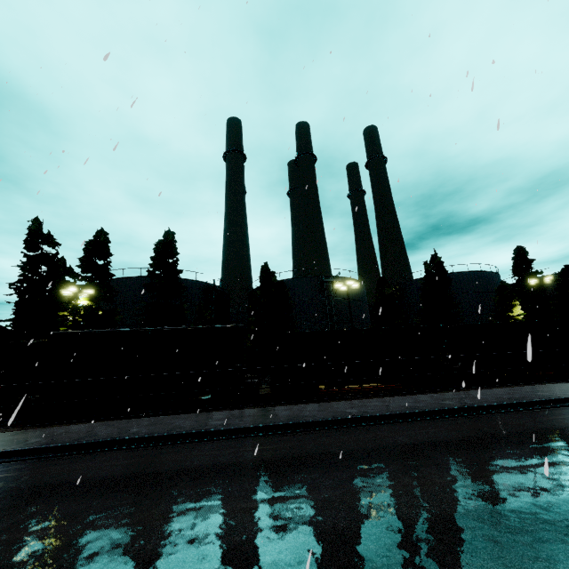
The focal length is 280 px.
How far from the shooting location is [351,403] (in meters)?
15.2

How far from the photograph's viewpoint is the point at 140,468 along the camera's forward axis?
739 cm

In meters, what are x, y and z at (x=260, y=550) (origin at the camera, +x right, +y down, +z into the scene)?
(-0.32, 3.45, 3.68)

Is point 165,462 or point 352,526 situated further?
point 165,462

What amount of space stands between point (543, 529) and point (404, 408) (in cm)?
912

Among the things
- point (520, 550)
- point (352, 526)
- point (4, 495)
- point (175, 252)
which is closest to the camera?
point (520, 550)

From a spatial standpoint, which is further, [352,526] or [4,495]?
[4,495]

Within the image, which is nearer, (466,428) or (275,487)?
(275,487)

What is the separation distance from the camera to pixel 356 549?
358 cm

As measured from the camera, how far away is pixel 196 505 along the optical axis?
16.6ft

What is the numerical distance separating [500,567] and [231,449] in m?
7.04

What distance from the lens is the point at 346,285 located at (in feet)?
93.5

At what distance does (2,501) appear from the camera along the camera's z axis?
19.1ft

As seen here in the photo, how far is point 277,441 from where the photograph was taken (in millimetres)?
9227

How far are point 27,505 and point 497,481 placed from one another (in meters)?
8.98

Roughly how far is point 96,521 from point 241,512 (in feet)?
7.92

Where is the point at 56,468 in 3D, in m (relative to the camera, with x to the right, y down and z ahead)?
(-6.27, 5.07, 7.82)

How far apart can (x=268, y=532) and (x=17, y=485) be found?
22.0ft

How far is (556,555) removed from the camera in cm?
326

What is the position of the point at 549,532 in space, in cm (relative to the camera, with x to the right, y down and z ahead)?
(342, 320, 367)

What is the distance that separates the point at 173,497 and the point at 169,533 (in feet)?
4.55

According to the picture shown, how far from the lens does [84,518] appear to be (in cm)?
485

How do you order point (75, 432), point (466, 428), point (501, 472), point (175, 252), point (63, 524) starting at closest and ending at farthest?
point (63, 524) → point (501, 472) → point (466, 428) → point (75, 432) → point (175, 252)
